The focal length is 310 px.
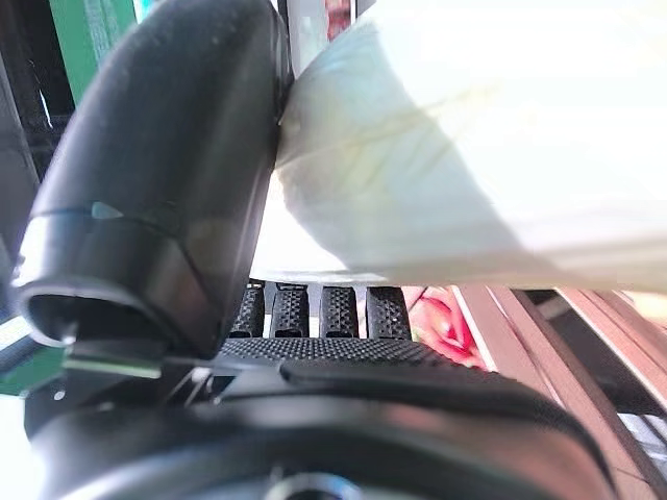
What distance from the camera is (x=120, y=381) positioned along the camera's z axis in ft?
0.16

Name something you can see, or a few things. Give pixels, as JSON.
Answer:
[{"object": "white stem", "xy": [469, 156]}]
